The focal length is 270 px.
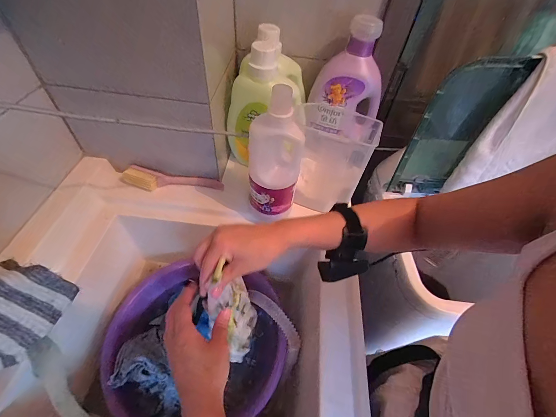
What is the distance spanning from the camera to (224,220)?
59.8 cm

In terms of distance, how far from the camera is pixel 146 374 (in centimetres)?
47.4

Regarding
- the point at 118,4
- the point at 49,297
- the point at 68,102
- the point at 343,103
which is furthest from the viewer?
the point at 343,103

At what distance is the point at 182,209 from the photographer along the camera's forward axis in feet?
2.01

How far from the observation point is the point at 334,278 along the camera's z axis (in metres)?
0.38

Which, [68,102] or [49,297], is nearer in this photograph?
[49,297]

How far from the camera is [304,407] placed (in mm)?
529

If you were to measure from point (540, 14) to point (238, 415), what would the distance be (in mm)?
1317

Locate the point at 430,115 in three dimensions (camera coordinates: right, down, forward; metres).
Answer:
(0.313, -0.191, 0.562)

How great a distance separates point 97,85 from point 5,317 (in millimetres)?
428

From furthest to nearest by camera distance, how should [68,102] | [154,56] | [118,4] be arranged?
[68,102] → [154,56] → [118,4]

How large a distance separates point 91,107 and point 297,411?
2.312 feet

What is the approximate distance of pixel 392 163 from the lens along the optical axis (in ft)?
2.55

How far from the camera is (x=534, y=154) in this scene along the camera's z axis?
60.0 cm

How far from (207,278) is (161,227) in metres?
0.33

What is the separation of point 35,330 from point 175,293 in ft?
1.30

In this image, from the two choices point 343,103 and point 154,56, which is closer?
point 154,56

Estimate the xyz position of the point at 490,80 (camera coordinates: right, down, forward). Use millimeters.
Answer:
(396, -238, 509)

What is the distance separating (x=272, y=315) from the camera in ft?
1.84

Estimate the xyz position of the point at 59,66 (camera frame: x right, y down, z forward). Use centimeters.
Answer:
(-37.9, -24.6, 47.4)

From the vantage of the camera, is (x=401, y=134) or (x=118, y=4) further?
(x=401, y=134)

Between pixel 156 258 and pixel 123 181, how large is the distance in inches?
8.27

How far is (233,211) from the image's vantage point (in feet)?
1.99
